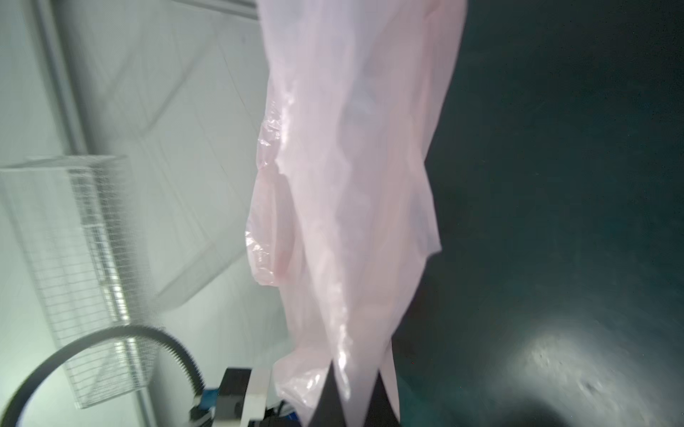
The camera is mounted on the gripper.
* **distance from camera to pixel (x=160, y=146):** 48.3 cm
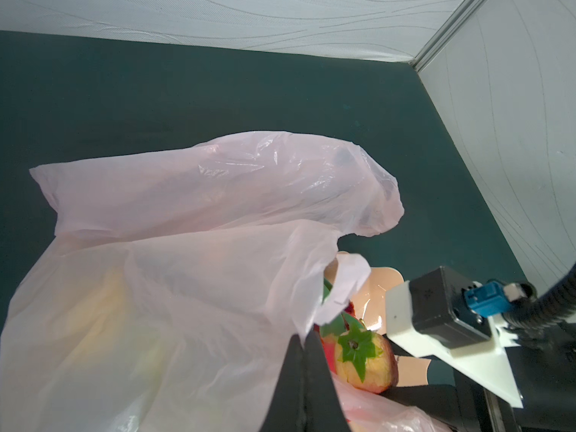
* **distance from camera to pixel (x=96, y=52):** 39.0 cm
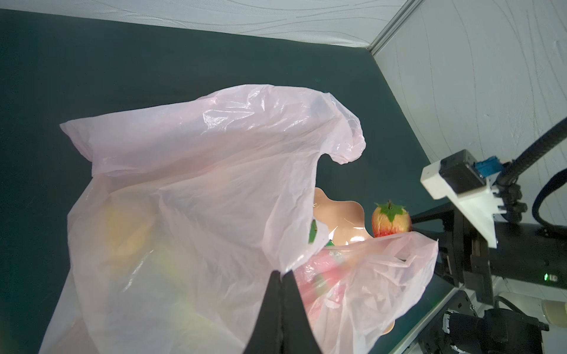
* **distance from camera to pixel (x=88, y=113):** 30.8 cm
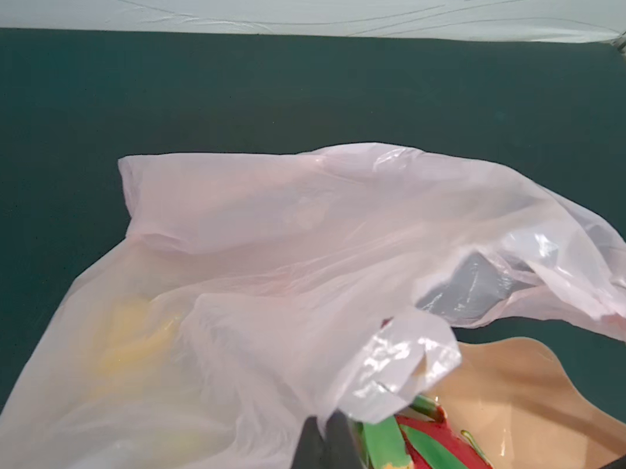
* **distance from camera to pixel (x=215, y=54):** 48.3 cm
